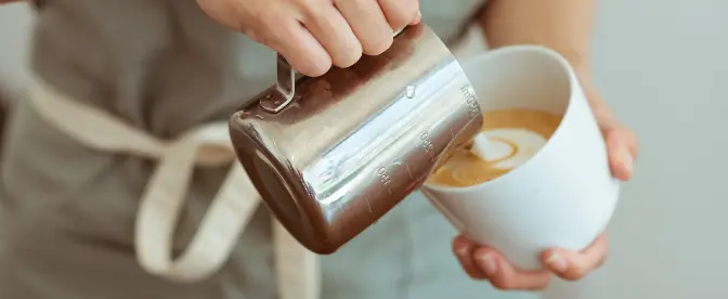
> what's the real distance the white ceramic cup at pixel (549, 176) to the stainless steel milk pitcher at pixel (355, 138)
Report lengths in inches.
3.9 in
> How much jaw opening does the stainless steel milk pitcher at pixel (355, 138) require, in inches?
3.0 in
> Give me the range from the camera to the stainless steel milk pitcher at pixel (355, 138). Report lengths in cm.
52.1 cm
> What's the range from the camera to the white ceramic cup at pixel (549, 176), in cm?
56.7 cm
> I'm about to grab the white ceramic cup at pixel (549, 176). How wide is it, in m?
0.087 m
